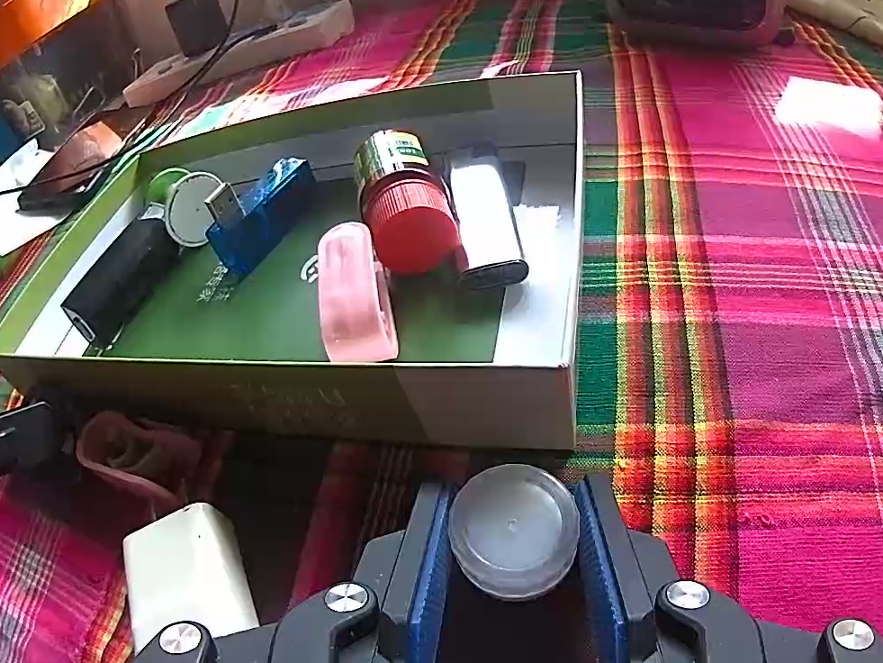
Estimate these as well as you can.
Which one is more in the foreground, the plaid cloth at 854,379 or the green box at 484,371? Closer: the green box
Which one is more in the foreground, the translucent round lid at 514,522 or the red-capped jar? Closer: the translucent round lid
How wide is the red-capped jar from the gripper's point of view? My estimate is 2.8cm.
